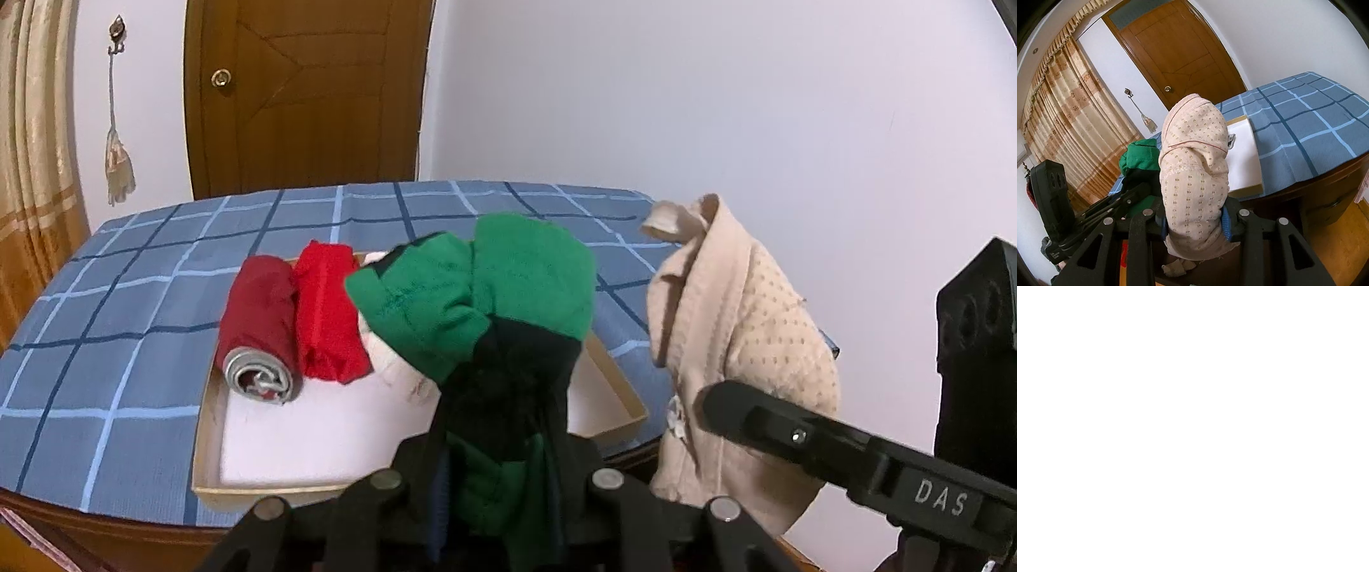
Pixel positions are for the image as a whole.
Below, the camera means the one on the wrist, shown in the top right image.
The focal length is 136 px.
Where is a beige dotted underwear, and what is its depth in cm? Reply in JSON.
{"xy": [1195, 171], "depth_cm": 8.1}
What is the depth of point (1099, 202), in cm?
15.6
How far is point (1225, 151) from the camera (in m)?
0.10
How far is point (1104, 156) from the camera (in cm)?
146.7
